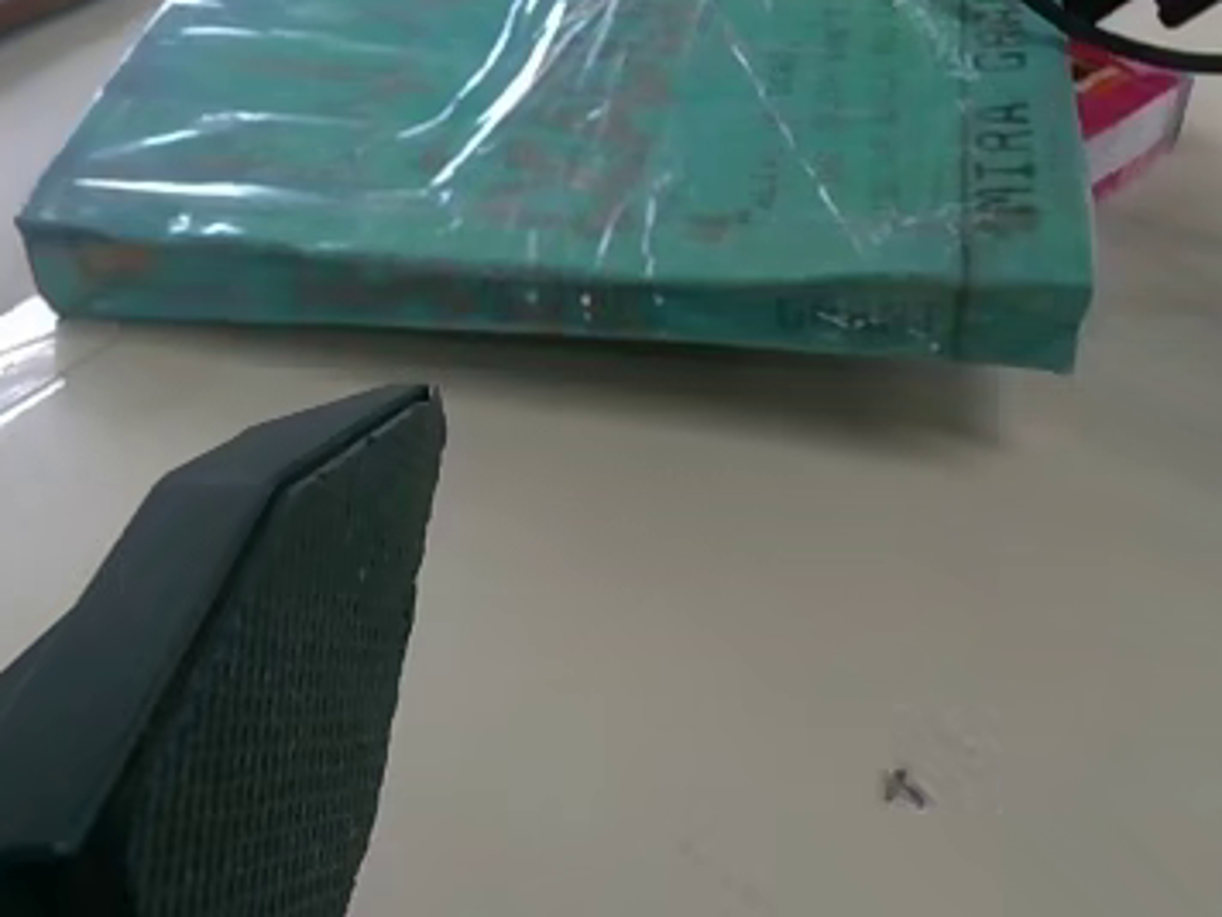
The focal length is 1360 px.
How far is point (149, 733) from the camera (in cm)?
6.0
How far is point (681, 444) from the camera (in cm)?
29.3
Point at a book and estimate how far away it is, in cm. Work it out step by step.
Location: (739, 121)
Endpoints: (104, 90), (1077, 143)
Span in the image = sqrt((1077 - 104)^2 + (143 - 90)^2) = 974 px
True span ≈ 24.4 cm
Depth = focal length * true span / span in the image = 1360 * 24.4 / 974 = 34.1 cm
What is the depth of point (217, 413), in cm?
28.9
